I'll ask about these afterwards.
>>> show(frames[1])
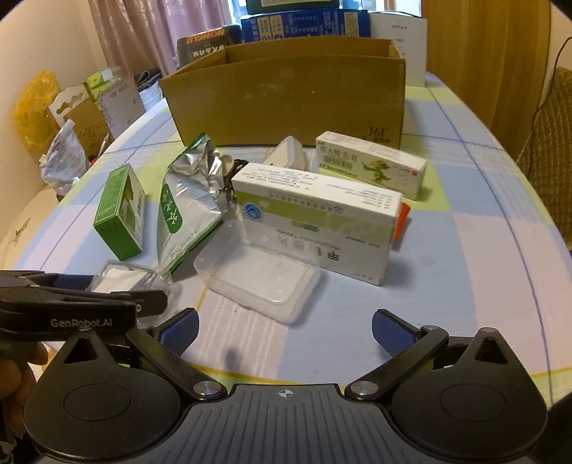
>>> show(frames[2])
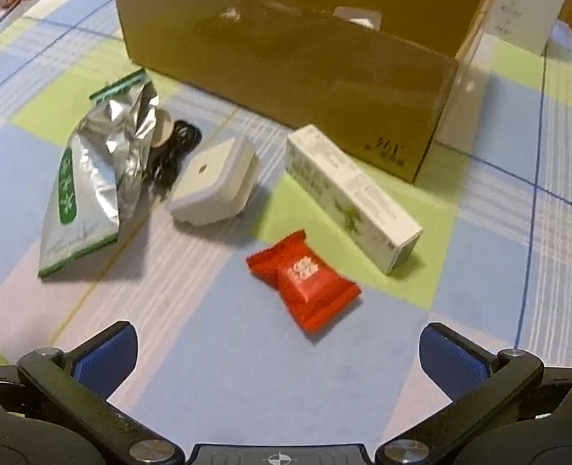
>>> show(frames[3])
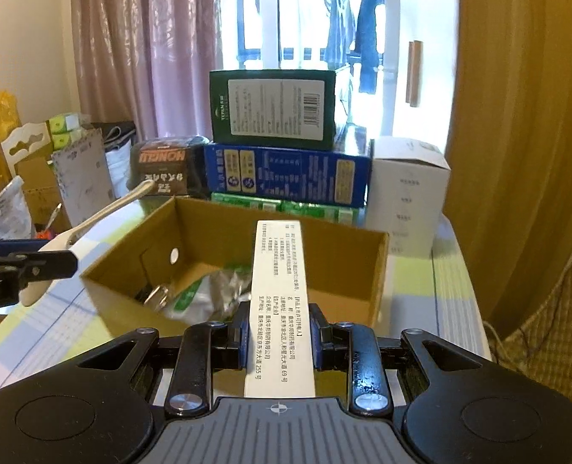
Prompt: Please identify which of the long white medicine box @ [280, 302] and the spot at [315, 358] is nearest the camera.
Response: The spot at [315, 358].

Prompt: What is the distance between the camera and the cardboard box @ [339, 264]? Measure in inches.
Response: 17.6in.

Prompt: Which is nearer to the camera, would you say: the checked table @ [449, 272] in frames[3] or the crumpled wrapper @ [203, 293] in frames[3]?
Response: The crumpled wrapper.

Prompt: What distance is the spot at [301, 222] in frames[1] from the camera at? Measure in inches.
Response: 7.6in.

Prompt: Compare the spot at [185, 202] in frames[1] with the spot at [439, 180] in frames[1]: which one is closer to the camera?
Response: The spot at [185, 202] in frames[1].

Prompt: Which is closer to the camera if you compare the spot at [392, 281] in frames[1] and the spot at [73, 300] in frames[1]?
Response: The spot at [73, 300] in frames[1].

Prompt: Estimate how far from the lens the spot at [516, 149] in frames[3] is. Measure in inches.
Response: 22.4in.

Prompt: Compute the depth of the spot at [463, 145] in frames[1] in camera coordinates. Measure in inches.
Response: 12.8in.

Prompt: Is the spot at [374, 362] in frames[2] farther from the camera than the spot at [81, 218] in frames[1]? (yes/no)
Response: No.

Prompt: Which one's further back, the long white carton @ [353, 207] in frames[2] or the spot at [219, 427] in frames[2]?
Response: The long white carton @ [353, 207] in frames[2].

